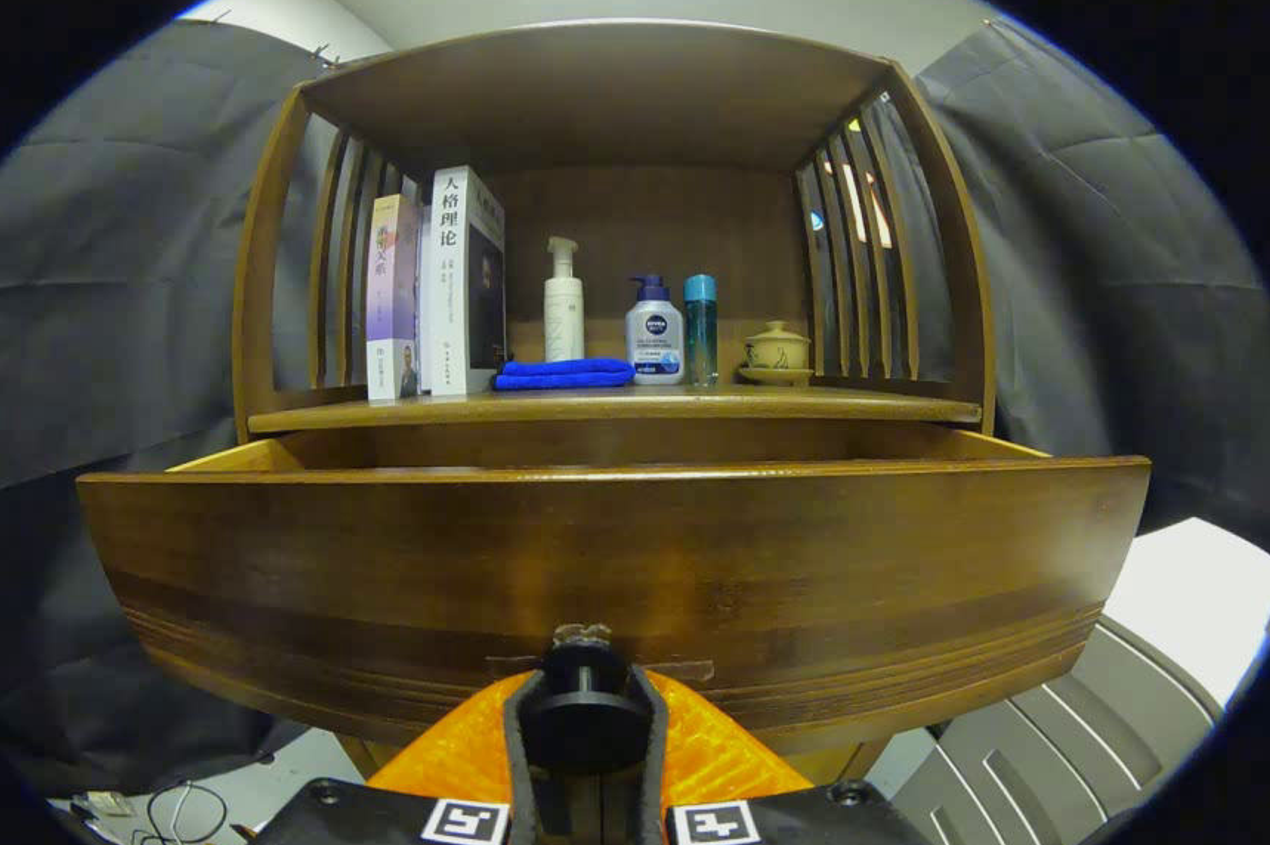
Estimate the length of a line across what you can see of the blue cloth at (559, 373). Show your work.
Real span ≈ 13.1 cm
Opposite edges: (497, 375), (633, 372)
Span in pixels = √((633 − 497)² + (375 − 372)²) = 136 px
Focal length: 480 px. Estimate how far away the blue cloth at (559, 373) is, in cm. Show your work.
Distance = focal length × real span ÷ span in pixels = 480 × 13.1 ÷ 136 = 46.2 cm
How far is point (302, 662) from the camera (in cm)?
15.6
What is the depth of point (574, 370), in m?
0.455
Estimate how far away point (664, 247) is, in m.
0.562
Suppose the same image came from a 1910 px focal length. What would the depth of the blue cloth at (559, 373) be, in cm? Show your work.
Distance = focal length × real span ÷ span in pixels = 1910 × 13.1 ÷ 136 = 184.0 cm
